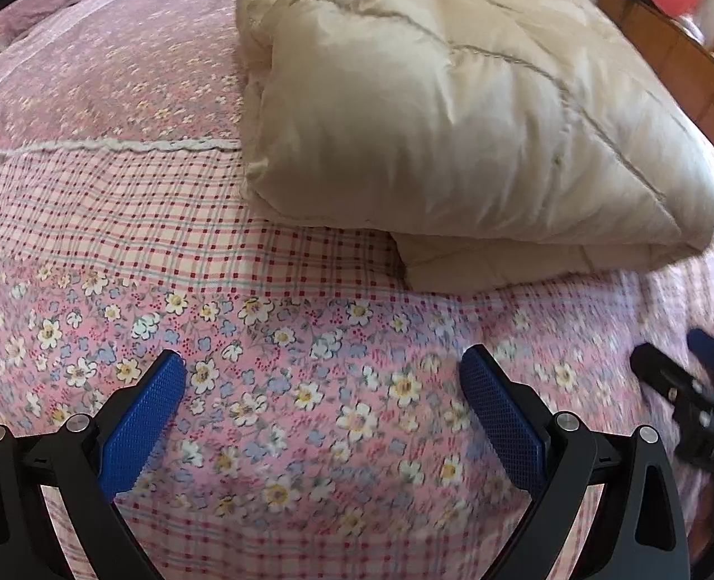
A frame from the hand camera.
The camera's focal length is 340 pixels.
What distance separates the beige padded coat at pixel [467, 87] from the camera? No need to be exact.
61mm

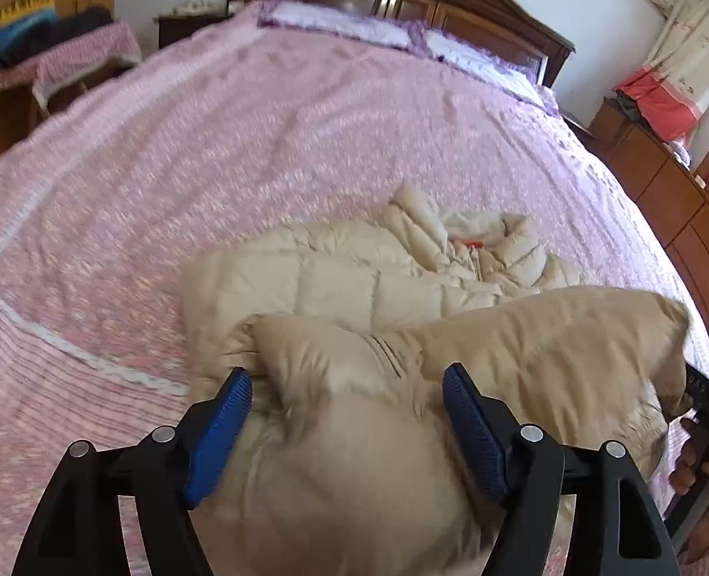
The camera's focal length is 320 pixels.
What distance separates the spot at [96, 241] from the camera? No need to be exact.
212mm

